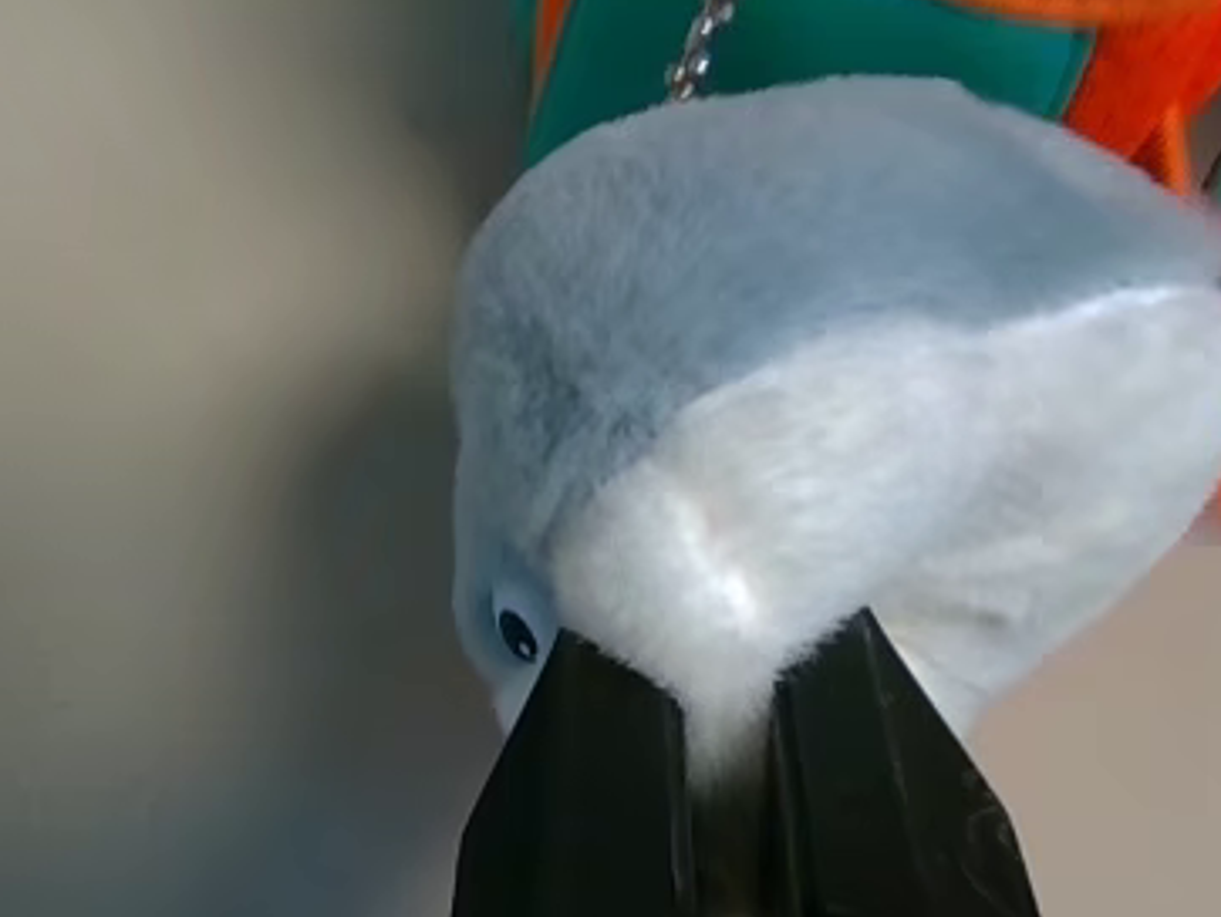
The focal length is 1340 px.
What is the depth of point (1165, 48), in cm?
12.7
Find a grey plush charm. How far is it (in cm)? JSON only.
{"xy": [824, 352], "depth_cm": 9.3}
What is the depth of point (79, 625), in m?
0.171
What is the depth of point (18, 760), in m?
0.164
